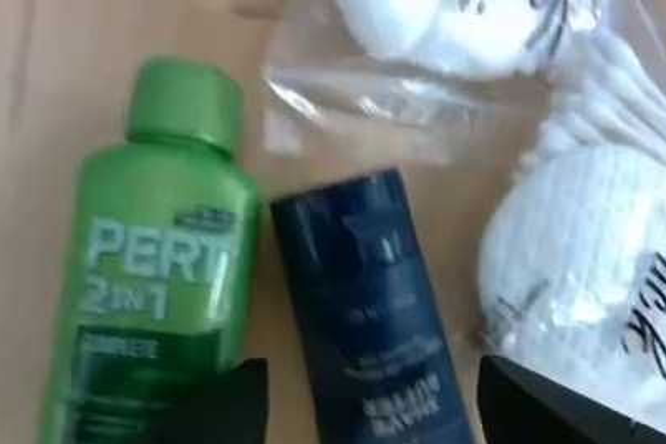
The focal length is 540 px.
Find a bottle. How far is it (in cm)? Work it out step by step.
Position in the image: (146, 264)
Opposite edges: (67, 269), (247, 297)
Size in pixels = √((247 - 67)² + (297 - 269)²) = 182 px
Physical size ≈ 3.3 cm
Distance from the camera = focal length · physical size / size in pixels = 540 · 3.3 / 182 = 9.8 cm
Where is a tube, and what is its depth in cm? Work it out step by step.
Position in the image: (385, 373)
Opposite edges: (316, 407), (452, 372)
Size in pixels = √((452 - 316)² + (407 - 372)²) = 140 px
Physical size ≈ 3.0 cm
Distance from the camera = focal length · physical size / size in pixels = 540 · 3.0 / 140 = 11.6 cm
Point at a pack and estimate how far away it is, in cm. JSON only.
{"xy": [620, 284], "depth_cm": 11.9}
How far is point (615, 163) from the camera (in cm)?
12.1
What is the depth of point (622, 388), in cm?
12.0
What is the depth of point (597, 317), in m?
0.118
